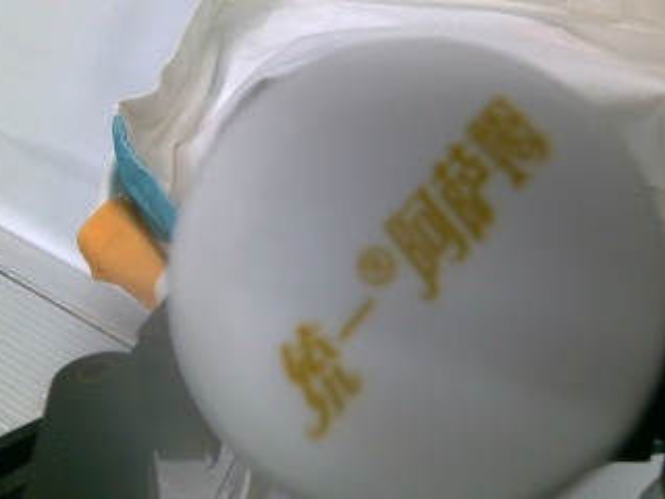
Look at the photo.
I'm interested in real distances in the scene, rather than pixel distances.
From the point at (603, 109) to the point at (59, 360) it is 31.6cm.
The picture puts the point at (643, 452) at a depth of 7.4cm.
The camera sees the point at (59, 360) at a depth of 27.9cm.
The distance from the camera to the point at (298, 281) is 7.0cm.
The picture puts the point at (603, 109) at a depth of 16.7cm.
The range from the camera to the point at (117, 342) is 27.5cm.
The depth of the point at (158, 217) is 19.8cm.
